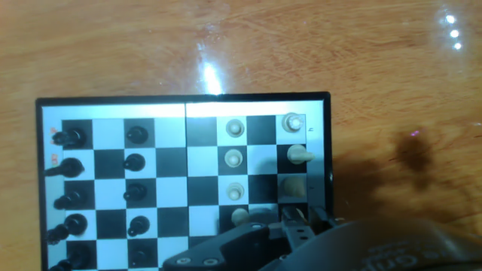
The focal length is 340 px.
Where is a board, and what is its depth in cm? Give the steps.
Position in the image: (186, 176)
Edges: (39, 186), (330, 179)
Span in pixels = √((330 - 39)² + (186 - 179)²) = 291 px
Real span ≈ 21.8 cm
Depth = focal length × real span / span in pixels = 340 × 21.8 / 291 = 25.5 cm
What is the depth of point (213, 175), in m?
0.26
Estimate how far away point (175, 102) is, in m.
0.26
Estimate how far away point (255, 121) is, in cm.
25.7
